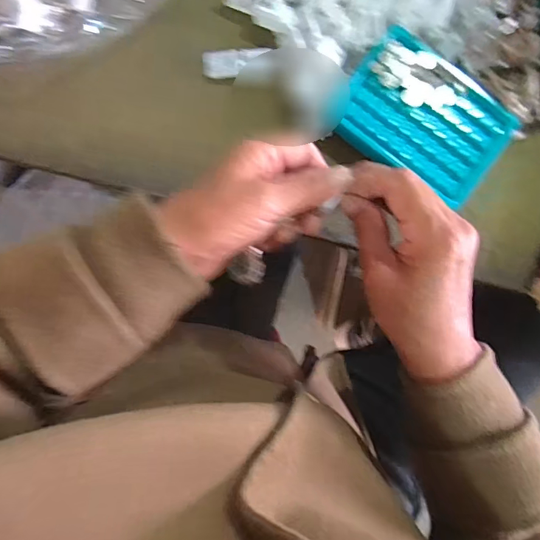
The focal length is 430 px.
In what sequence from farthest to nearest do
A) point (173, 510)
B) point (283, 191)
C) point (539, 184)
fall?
point (539, 184)
point (283, 191)
point (173, 510)

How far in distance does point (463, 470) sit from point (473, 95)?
275 mm

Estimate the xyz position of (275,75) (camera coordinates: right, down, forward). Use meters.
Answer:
(0.004, -0.154, 0.339)

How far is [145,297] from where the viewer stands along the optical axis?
247 millimetres

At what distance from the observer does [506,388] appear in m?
0.282

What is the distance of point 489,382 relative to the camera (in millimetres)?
274

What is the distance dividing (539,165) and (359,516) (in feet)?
1.063

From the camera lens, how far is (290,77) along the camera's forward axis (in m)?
0.339

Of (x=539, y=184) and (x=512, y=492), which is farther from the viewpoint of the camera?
(x=539, y=184)

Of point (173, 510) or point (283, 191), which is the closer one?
point (173, 510)

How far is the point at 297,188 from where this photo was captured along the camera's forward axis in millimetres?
258

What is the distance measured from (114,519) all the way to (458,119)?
1.152ft

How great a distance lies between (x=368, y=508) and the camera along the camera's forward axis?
258 millimetres

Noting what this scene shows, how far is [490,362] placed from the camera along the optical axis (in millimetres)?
285

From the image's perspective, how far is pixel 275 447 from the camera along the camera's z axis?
0.250 meters

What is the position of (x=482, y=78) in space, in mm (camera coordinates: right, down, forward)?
(176, -159, 358)

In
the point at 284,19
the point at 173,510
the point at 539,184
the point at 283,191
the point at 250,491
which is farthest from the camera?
the point at 539,184

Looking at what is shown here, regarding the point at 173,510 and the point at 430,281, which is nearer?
the point at 173,510

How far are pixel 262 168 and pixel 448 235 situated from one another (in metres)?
0.116

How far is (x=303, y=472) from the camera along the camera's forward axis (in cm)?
25.6

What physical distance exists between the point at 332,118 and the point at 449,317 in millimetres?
182

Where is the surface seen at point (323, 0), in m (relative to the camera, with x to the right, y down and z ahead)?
(0.042, -0.215, 0.341)

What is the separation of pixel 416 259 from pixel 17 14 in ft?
0.987
